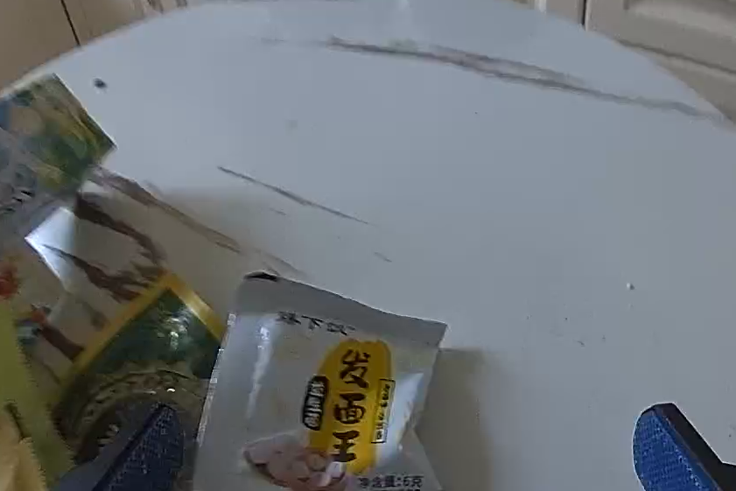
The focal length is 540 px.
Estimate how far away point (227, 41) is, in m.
0.323
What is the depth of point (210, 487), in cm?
11.0
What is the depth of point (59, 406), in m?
0.142
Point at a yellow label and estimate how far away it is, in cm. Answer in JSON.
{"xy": [358, 381], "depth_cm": 13.7}
